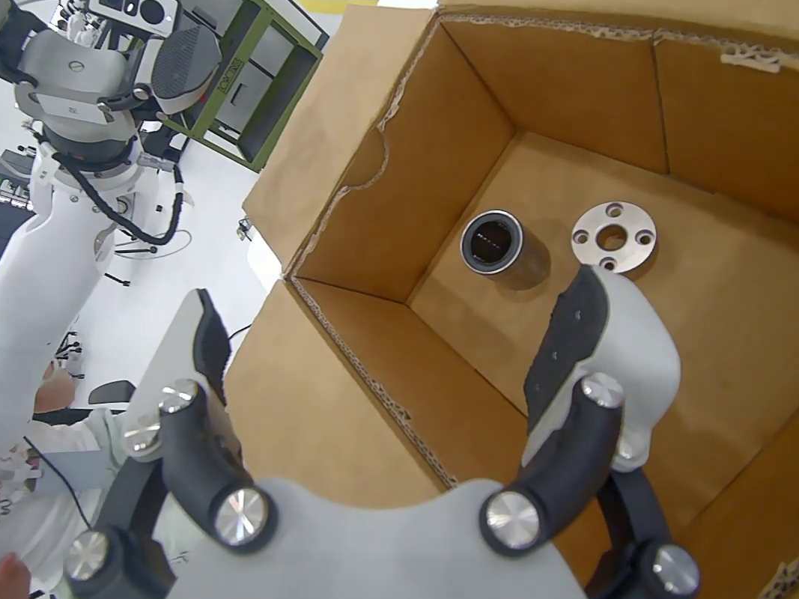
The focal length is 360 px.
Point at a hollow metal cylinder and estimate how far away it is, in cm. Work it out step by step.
Location: (499, 248)
Endpoints: (483, 276), (527, 229)
Span in pixels = √((527 - 483)² + (276 - 229)²) = 64 px
Real span ≈ 4.8 cm
Distance from the camera = focal length · real span / span in pixels = 360 · 4.8 / 64 = 27.0 cm
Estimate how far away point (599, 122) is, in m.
0.25
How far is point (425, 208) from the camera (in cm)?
34.4
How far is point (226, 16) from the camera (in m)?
1.51
